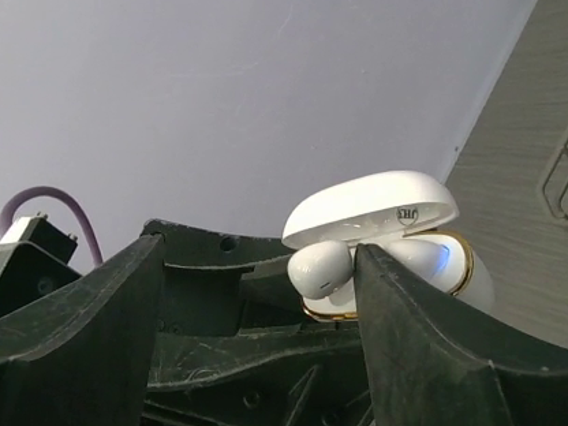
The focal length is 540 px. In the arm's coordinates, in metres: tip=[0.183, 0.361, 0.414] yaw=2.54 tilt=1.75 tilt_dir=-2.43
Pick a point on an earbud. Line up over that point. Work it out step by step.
Earbud: pixel (321, 266)
Spot straight below the gripper: (295, 280)
Offset right in the picture ≈ 0.011 m
Offset up in the picture ≈ -0.005 m (measured parallel to the ground, though from here the point appears above the landing spot)
Picture right, in the arm's axes = (cos(yaw), sin(yaw)) = (cos(2.54), sin(2.54)) = (-0.824, 0.566)
Picture up, in the arm's axes = (-sin(yaw), cos(yaw)) = (-0.566, -0.824)
Move = offset right × picture right + offset up × picture up = 0.011 × (-0.824, 0.566) + (-0.005) × (-0.566, -0.824) = (-0.006, 0.010) m
New position = tip + move = (0.183, 0.361) + (-0.006, 0.010) = (0.177, 0.371) m
Distance to move = √((-0.006)² + 0.010²) = 0.012 m
Lined up to begin with (within 0.02 m)? 0.012 < 0.02, so yes
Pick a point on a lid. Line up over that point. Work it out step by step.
Lid: pixel (399, 201)
Spot straight below the gripper: (295, 280)
Offset right in the picture ≈ 0.037 m
Offset up in the picture ≈ 0.000 m
Picture right, in the arm's axes = (cos(yaw), sin(yaw)) = (cos(2.54), sin(2.54)) = (-0.824, 0.566)
Picture up, in the arm's axes = (-sin(yaw), cos(yaw)) = (-0.566, -0.824)
Move = offset right × picture right + offset up × picture up = 0.037 × (-0.824, 0.566) + 0.000 × (-0.566, -0.824) = (-0.030, 0.021) m
New position = tip + move = (0.183, 0.361) + (-0.030, 0.021) = (0.153, 0.382) m
Distance to move = √((-0.030)² + 0.021²) = 0.037 m
Lined up to begin with (within 0.02 m)? 0.037 ≥ 0.02, so no
